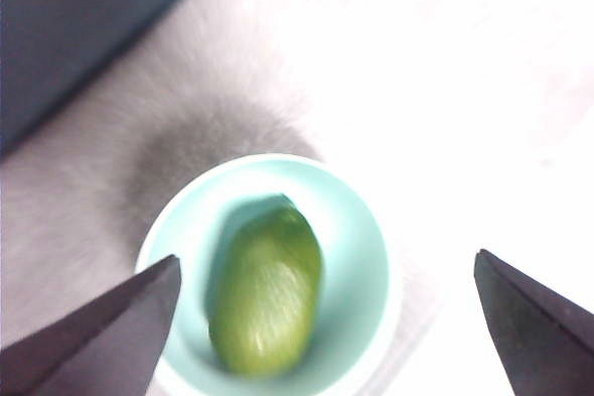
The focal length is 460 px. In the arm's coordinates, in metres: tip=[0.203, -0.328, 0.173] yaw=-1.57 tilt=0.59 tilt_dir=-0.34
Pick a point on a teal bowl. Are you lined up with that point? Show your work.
Teal bowl: at (358, 302)
Spot straight below the gripper: (285, 255)
Gap right in the image ≈ 0.039 m
Gap up in the image ≈ -0.024 m
Image right, in the arm's axes = (cos(yaw), sin(yaw)) = (cos(-1.57), sin(-1.57)) = (0.001, -1.000)
Image up, in the arm's axes = (-sin(yaw), cos(yaw)) = (1.000, 0.001)
Move = gap right × image right + gap up × image up = 0.039 × (0.001, -1.000) + (-0.024) × (1.000, 0.001) = (-0.024, -0.039) m
New position = tip + move = (0.203, -0.328) + (-0.024, -0.039) = (0.179, -0.367) m
Distance to move = √((-0.024)² + (-0.039)²) = 0.046 m
Lined up (within 0.02 m)? 0.046 ≥ 0.02, so no
